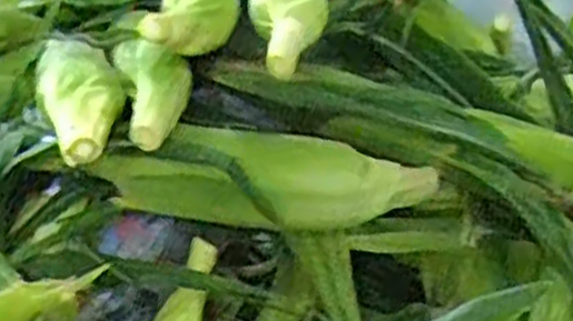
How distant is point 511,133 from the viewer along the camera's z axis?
2.077ft

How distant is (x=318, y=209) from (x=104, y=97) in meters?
0.165

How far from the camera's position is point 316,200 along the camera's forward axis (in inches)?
22.66

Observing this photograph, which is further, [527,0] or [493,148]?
[527,0]

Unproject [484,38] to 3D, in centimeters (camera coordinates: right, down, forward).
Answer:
(19.0, -11.8, 81.9)

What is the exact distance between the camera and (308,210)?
577mm

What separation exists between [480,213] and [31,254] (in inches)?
12.13

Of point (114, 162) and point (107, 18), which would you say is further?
point (107, 18)

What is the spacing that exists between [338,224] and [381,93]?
0.111 m

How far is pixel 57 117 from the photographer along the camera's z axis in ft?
1.621

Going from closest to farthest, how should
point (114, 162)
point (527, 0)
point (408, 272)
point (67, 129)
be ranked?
point (67, 129), point (114, 162), point (408, 272), point (527, 0)

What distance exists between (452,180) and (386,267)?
7.8 cm

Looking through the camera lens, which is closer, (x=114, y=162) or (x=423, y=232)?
(x=114, y=162)

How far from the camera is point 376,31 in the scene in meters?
0.727

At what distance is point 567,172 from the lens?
62.2 cm

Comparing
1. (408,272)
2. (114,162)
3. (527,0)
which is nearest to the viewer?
(114,162)

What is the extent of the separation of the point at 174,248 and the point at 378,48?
274mm

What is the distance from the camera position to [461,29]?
2.600 ft

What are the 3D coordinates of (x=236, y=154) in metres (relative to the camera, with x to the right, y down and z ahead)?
(-0.034, -0.004, 0.559)

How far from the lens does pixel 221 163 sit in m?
0.534

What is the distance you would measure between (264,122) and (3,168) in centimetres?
22.0

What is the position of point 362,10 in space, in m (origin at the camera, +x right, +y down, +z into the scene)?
(0.064, -0.128, 0.719)

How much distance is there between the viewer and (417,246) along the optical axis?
1.985 feet
